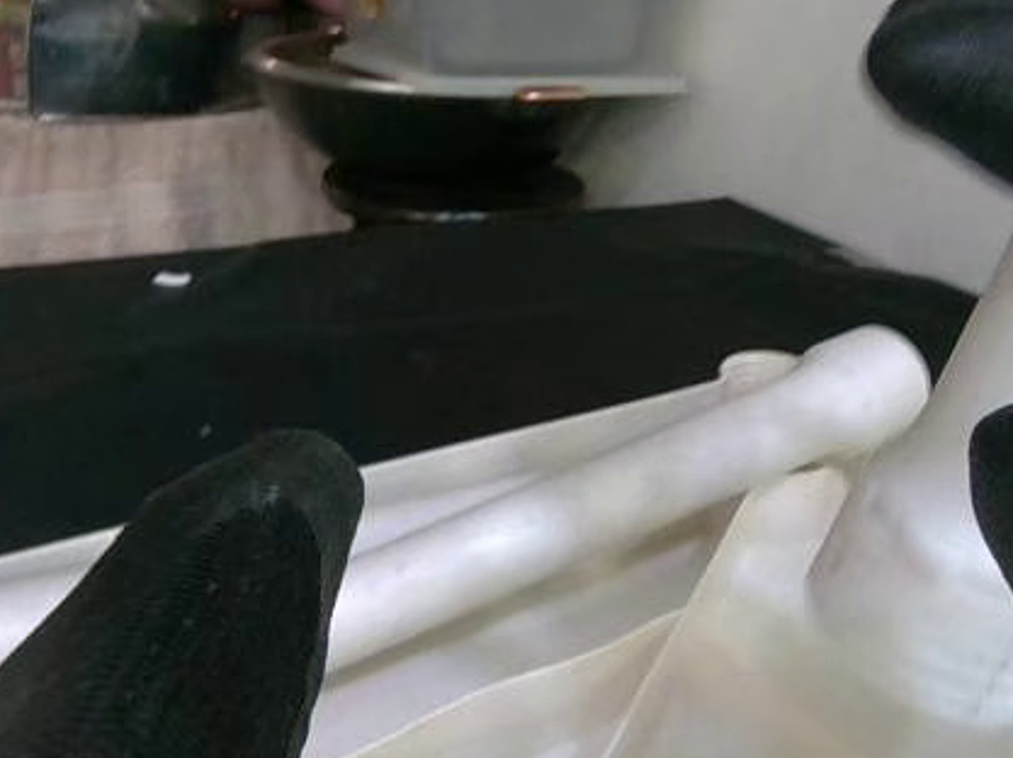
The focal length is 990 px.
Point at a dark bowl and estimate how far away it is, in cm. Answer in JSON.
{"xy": [372, 125], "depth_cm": 80.5}
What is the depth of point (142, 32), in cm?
94.7
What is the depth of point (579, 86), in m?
0.808
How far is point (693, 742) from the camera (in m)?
0.245
